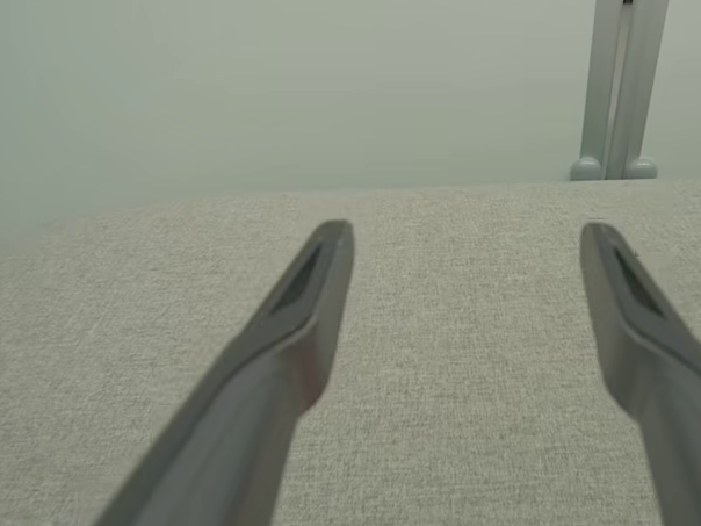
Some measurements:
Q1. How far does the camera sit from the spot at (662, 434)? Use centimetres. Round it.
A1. 7

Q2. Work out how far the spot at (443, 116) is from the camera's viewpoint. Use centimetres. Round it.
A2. 67

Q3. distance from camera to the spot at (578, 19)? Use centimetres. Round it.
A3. 58

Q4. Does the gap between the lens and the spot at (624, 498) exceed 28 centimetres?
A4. No.

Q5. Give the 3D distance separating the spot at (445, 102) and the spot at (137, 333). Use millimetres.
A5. 470

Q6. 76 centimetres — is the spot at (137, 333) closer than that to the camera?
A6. Yes.

